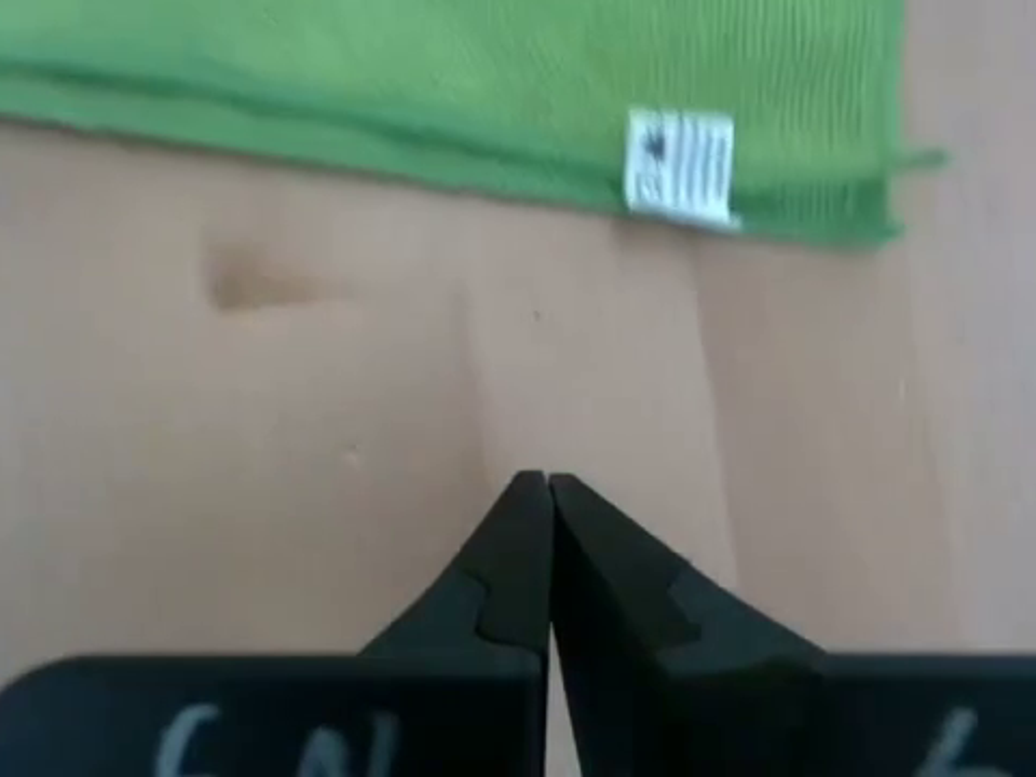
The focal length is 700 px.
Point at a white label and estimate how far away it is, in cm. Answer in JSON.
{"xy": [678, 154], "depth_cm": 13.1}
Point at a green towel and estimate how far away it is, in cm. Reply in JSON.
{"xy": [447, 93], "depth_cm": 13.0}
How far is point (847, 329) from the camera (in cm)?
13.9
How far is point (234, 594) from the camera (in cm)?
12.2
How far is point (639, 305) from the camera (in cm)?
13.5
